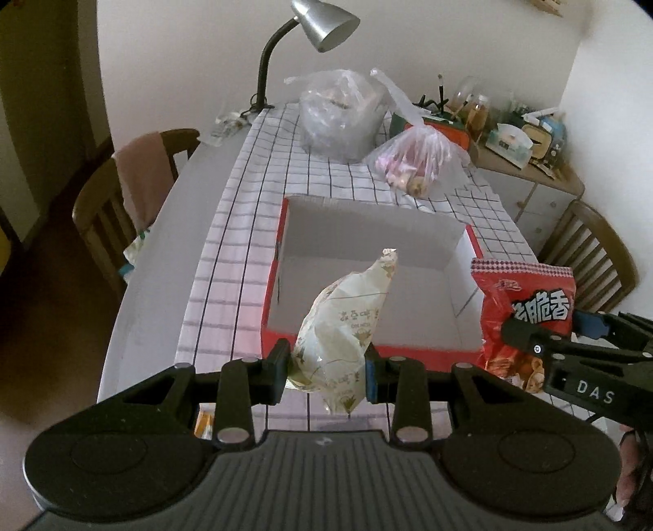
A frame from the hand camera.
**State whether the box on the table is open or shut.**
Open

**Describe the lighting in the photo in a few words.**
Soft, fairly even indoor light

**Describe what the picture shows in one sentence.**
Black robot grippers hold a cream patterned packet and a red snack bag near an open box on a table covered with a grid-patterned cloth, with chairs, a desk lamp and plastic bags around it.

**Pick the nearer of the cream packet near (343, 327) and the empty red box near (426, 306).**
The cream packet.

